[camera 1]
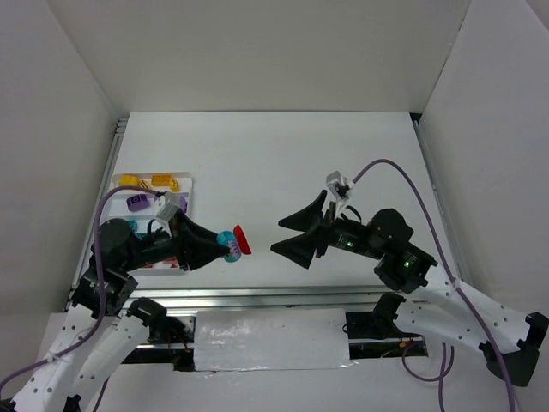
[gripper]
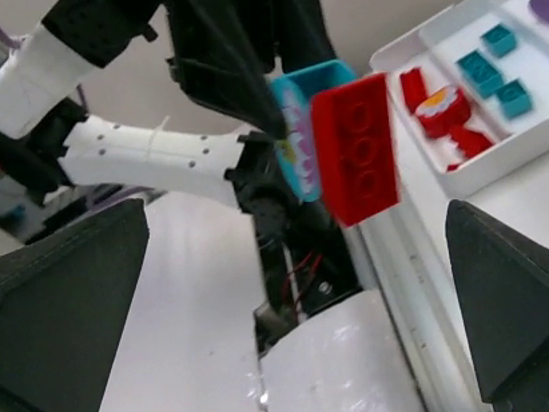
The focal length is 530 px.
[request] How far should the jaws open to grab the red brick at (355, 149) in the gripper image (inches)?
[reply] about 1.3 in
